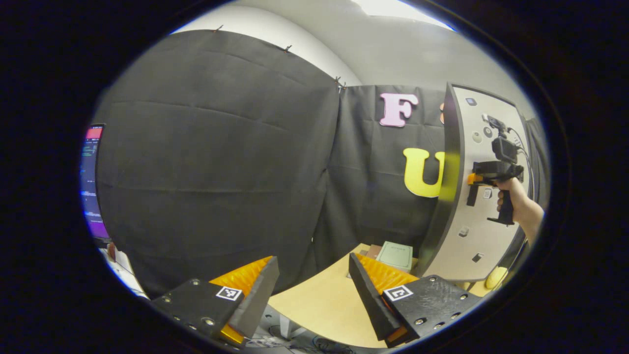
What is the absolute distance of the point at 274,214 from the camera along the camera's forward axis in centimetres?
99.8

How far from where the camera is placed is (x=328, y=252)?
1.214m

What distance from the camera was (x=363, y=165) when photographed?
1.085m

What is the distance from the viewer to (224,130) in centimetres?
72.1

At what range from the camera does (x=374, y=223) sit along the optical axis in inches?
39.93

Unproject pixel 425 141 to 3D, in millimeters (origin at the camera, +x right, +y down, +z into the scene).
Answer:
(738, -280, 827)

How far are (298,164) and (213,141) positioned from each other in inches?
22.69

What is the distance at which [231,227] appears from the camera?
0.828m

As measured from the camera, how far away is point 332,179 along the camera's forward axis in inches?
48.09

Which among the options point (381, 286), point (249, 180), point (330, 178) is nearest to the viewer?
point (381, 286)

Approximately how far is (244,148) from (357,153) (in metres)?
0.771

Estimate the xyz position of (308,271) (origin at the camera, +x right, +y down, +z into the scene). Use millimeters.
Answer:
(-50, 995, 1260)

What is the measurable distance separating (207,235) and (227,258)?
0.820 ft

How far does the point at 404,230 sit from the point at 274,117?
119.0 centimetres

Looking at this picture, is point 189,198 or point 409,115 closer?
point 189,198

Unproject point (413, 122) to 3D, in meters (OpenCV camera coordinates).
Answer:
(0.689, -0.449, 0.871)

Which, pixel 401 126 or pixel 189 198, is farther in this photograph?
pixel 401 126

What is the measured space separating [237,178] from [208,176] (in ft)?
0.579

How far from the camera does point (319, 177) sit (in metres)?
1.208

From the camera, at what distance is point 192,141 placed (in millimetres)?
609

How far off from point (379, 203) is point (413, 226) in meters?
0.309

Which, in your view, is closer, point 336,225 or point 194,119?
point 194,119

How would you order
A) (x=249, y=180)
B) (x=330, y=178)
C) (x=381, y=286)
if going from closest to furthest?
(x=381, y=286) < (x=249, y=180) < (x=330, y=178)
